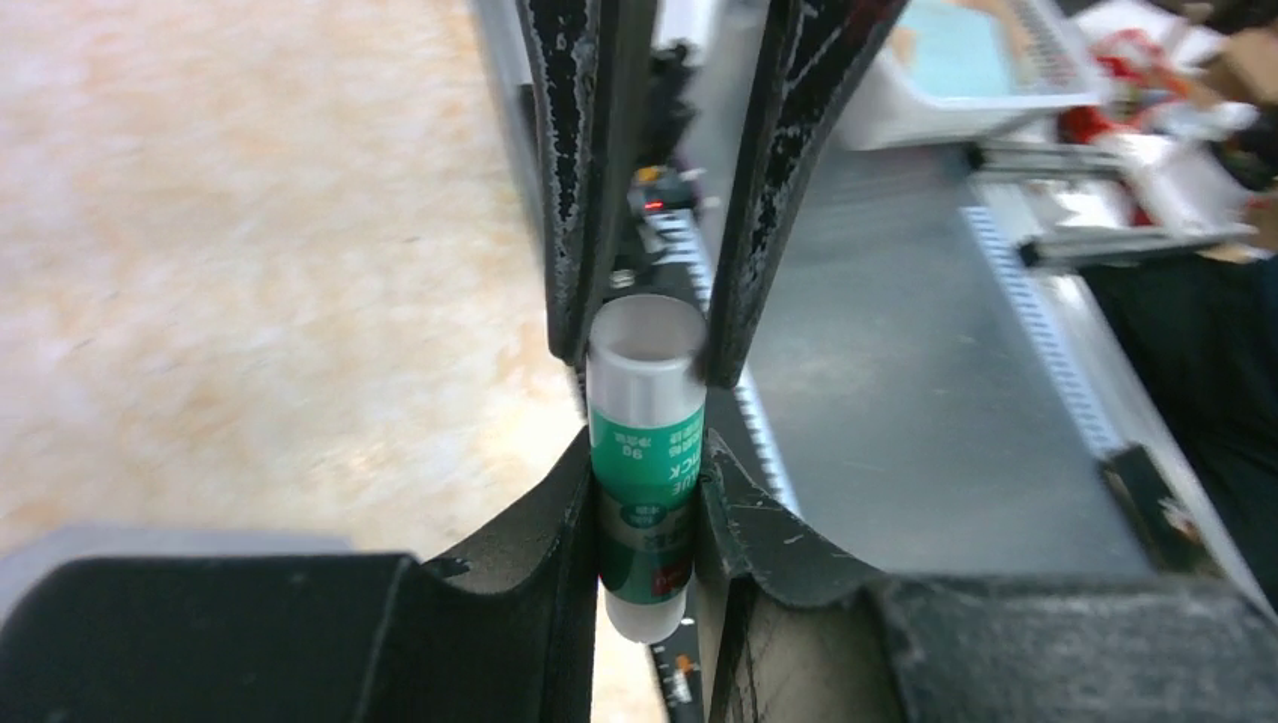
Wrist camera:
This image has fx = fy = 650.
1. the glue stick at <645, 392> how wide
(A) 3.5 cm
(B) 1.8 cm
B
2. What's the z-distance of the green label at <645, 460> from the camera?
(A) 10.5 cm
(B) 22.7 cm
A
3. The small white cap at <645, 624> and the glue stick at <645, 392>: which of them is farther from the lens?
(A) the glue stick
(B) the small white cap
B
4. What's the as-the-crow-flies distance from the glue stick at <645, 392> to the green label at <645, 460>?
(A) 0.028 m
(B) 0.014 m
B
